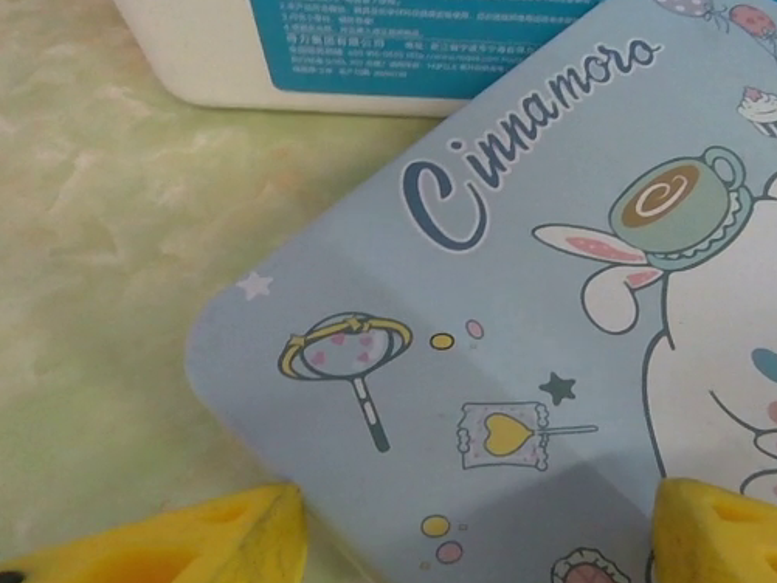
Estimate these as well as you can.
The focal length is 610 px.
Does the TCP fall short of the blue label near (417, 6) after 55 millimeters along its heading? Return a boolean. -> true
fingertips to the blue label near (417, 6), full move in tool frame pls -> Go 19 millimeters left, 57 millimeters up and 135 millimeters forward.
